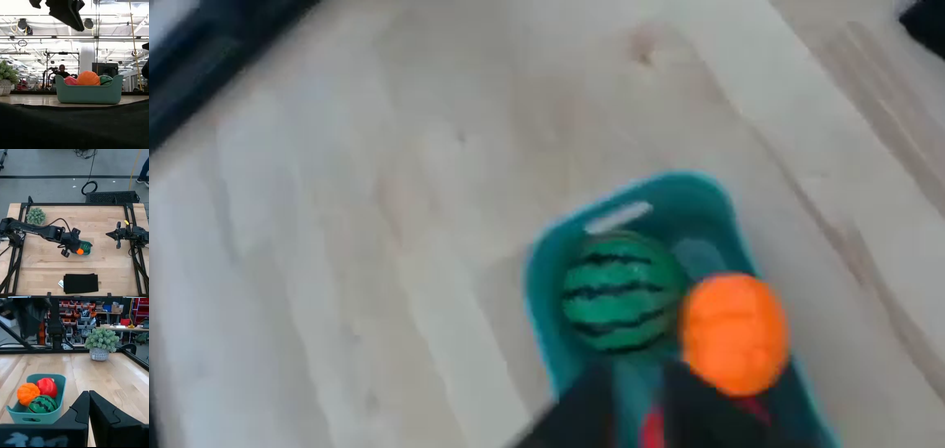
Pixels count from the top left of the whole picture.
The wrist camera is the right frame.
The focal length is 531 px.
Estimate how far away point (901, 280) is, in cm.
24.4
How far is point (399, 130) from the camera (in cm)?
37.1
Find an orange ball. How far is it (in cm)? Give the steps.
Location: (733, 332)
Opposite edges: (681, 336), (789, 336)
Span in pixels = 789 - 681 = 108 px
Actual span: about 4.3 cm
Depth = focal length * actual span / span in pixels = 531 * 4.3 / 108 = 21.1 cm
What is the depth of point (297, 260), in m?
0.388
